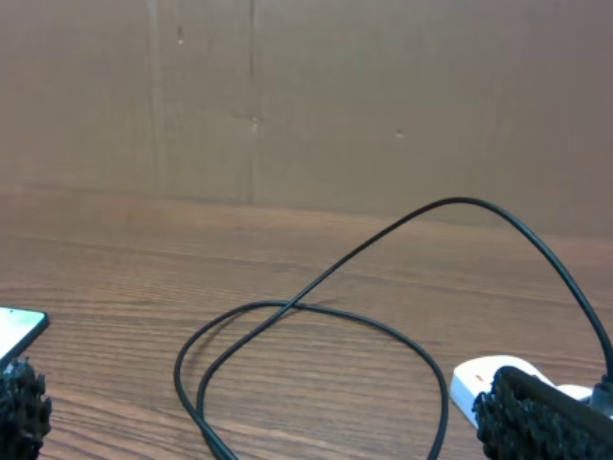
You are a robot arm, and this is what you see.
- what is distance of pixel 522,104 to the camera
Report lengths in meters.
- 0.551m.
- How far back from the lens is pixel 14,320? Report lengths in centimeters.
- 38.1cm.
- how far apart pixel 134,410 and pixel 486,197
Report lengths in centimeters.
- 48.6cm.
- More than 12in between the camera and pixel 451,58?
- Yes.
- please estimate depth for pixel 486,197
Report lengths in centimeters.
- 60.2cm.
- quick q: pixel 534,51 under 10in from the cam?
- No.
